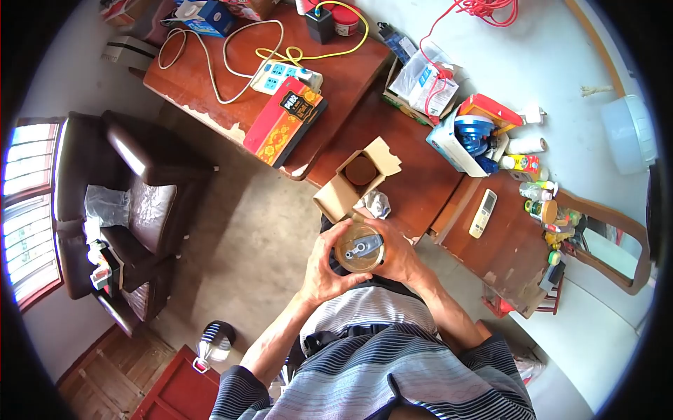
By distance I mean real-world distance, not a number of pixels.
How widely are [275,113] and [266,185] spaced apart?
34.84 inches

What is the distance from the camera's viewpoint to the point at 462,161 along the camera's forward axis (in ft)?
1.770

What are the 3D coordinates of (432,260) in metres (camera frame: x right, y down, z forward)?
(0.705, 0.348, 1.423)

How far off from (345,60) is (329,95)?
12.2 centimetres

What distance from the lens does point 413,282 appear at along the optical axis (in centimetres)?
38.3

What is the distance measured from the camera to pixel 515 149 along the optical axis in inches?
18.47

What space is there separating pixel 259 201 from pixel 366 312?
110.5cm

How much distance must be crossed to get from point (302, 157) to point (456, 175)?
21.20 inches

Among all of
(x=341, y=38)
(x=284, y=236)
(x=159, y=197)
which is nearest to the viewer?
(x=341, y=38)

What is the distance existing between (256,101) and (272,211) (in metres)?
0.874

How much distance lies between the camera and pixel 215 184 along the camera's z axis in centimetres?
128.3

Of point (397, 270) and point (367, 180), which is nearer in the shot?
point (397, 270)

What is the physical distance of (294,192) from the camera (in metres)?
1.298

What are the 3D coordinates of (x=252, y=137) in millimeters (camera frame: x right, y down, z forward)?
(-212, -192, 505)

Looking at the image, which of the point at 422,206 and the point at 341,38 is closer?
the point at 341,38

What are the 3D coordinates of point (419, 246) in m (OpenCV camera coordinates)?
(0.596, 0.242, 1.418)

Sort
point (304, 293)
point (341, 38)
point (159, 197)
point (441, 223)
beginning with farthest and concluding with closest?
point (159, 197) → point (441, 223) → point (341, 38) → point (304, 293)

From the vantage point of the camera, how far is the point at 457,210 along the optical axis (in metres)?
0.584

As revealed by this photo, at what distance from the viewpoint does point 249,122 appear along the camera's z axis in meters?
0.548

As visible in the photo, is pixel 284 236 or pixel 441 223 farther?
pixel 284 236

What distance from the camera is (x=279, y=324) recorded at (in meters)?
0.362

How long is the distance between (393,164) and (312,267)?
0.891 ft

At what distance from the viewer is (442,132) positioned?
21.17 inches
